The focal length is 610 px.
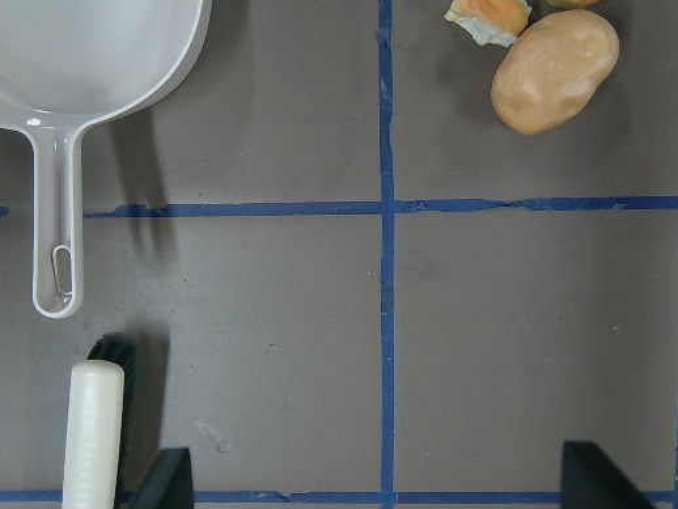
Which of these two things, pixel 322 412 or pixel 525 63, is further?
pixel 322 412

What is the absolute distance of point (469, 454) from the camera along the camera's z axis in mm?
498

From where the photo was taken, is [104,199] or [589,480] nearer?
[589,480]

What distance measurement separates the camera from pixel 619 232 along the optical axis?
18.70 inches

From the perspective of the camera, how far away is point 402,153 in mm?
470

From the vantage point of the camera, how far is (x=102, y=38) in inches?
18.01

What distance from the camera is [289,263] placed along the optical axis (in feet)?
1.580

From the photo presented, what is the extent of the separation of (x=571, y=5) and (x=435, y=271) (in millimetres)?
221

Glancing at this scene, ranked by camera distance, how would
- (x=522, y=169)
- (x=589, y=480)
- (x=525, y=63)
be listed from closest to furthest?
(x=589, y=480) < (x=525, y=63) < (x=522, y=169)

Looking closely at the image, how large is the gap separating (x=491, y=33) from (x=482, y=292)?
0.642ft

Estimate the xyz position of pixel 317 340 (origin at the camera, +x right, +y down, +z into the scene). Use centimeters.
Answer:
(-1.7, 6.9, 48.8)

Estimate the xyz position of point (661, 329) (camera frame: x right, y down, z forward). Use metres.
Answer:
(0.253, 0.059, 0.483)

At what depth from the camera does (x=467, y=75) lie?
18.22 inches

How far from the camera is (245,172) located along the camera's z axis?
474mm

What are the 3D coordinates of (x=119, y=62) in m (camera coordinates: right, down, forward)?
(-0.168, -0.148, 0.459)

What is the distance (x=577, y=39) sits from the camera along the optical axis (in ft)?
1.362

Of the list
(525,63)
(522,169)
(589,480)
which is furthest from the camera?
(522,169)

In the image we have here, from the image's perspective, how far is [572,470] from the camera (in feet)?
0.460

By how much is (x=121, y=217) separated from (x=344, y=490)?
286mm

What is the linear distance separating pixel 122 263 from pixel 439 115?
10.85 inches

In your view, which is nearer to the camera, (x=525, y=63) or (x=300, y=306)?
(x=525, y=63)

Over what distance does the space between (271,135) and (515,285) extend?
224mm

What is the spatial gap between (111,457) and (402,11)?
0.397m
